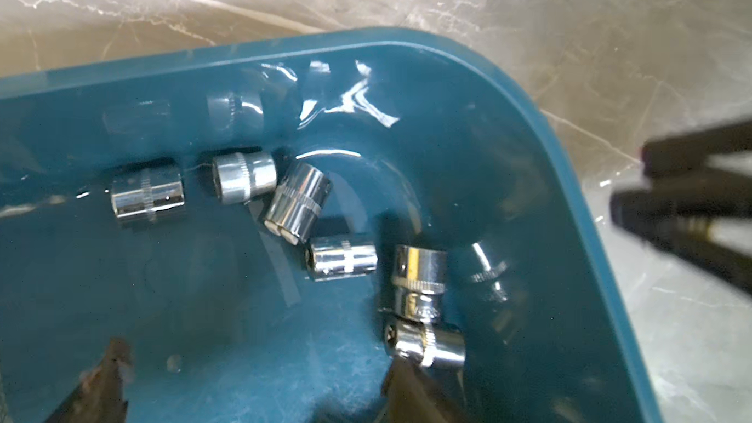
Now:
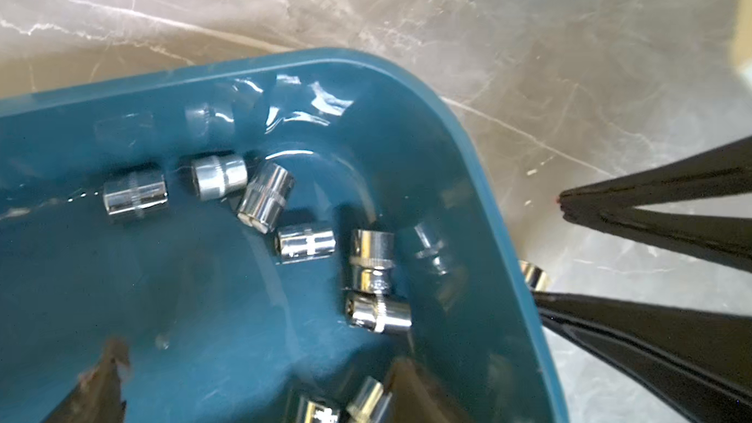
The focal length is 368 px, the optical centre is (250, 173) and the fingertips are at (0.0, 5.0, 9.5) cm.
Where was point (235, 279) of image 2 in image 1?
[259, 295]
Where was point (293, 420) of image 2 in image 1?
out of view
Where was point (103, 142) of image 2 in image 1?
[112, 133]
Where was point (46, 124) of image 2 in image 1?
[49, 110]
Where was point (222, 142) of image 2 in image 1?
[248, 137]
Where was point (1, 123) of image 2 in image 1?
[0, 107]
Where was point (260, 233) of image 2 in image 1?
[290, 245]
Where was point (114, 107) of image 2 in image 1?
[126, 92]
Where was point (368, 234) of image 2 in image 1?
[416, 252]
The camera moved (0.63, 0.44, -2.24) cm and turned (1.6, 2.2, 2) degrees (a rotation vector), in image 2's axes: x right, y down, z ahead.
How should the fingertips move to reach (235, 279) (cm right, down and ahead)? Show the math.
Same point in image 1: (259, 295)
Lens distortion: small
With the camera's turn undone = (259, 295) rotated by (-1.6, -2.2, -2) degrees = (249, 306)
Parallax in y = 306 − 279 = 27 px
Pixels from centre = 306 − 173 = 133 px
Depth = (focal length × move down − pixels from centre × move ahead) / parallax = (368 × 0.44 − 133 × (-2.24)) / 27 = (161.92 − (-297.92)) / 27 = 459.84 / 27 = 17.0 cm
Right of the camera ≈ -0.7 cm
Down from the camera ≈ 4.6 cm
Offset = (right, down, depth) − fingertips = (-0.7, 4.6, 17.0) − (0.0, 5.0, 9.5) = (-0.7, -0.4, 7.5) cm
Between the fingers? no
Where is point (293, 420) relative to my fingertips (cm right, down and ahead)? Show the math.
Same point in image 1: out of view, so can't triangulate
Estimated depth ≈ 15.7 cm
Right of the camera ≈ 1.8 cm
Down from the camera ≈ 9.9 cm
Offset = (right, down, depth) − fingertips = (1.8, 9.9, 15.7) − (0.0, 5.0, 9.5) = (1.8, 4.9, 6.2) cm
Between the fingers? no
